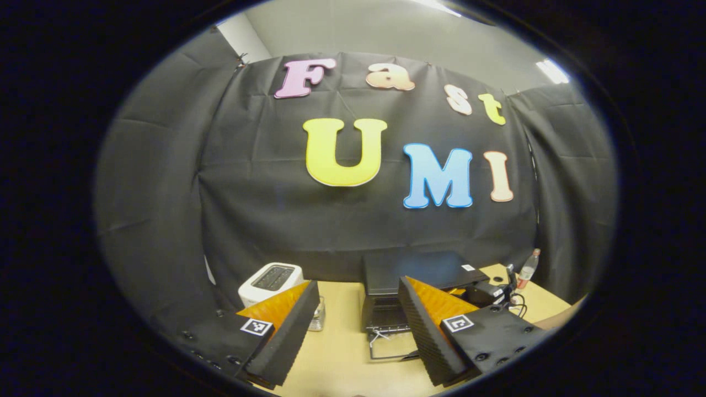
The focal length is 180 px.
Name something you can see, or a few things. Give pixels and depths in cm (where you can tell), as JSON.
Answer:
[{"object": "small glass jar", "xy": [317, 314]}, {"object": "bottle", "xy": [528, 268]}, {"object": "black electric oven", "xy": [418, 270], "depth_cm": 44.2}, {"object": "white toaster", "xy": [269, 281], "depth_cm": 40.0}]

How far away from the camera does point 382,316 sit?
1.407 ft

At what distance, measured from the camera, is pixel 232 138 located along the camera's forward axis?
602 millimetres

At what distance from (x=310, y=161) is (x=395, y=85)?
60.9 cm

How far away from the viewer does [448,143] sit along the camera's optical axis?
69.7cm

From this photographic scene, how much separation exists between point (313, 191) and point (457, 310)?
0.64 metres

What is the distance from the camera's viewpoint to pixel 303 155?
2.153ft

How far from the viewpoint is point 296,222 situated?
25.69 inches

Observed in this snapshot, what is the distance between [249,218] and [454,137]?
1.01 metres

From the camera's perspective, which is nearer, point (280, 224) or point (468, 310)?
point (468, 310)

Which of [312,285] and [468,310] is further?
[312,285]

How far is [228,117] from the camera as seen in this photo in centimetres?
59.1

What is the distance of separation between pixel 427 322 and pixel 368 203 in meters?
0.62

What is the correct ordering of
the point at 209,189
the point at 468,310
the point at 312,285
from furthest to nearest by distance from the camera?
the point at 209,189, the point at 312,285, the point at 468,310

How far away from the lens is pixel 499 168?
70.1 cm

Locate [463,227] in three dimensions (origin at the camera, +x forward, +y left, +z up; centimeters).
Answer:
(71.1, -52.5, -13.9)

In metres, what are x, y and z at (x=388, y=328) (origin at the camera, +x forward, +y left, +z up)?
(0.370, -0.102, -0.412)

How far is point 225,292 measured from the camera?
617 mm
